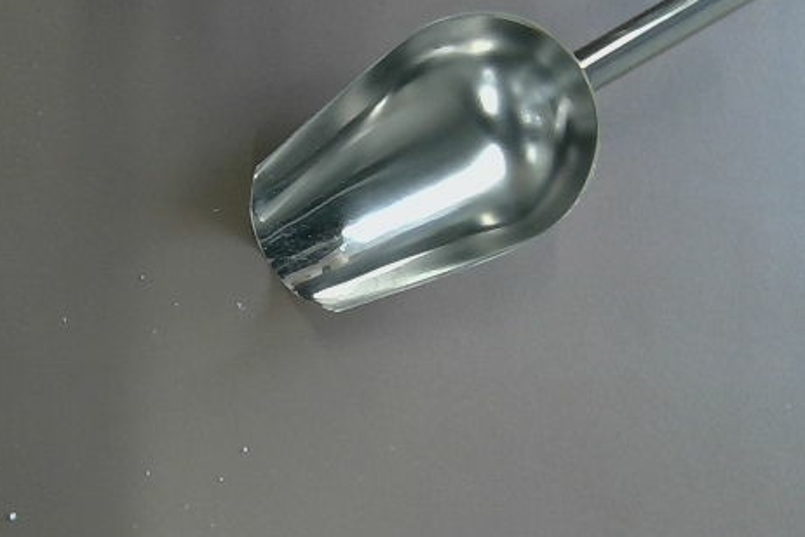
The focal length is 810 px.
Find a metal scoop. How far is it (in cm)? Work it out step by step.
Position in the image: (453, 152)
Endpoints: (458, 15), (585, 182)
Apparent size = √((585 − 458)² + (182 − 15)²) = 210 px
True size ≈ 8.6 cm
Distance = focal length × true size ÷ apparent size = 810 × 8.6 ÷ 210 = 33.2 cm
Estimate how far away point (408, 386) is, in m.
0.363
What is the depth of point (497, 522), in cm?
36.5
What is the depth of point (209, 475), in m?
0.355
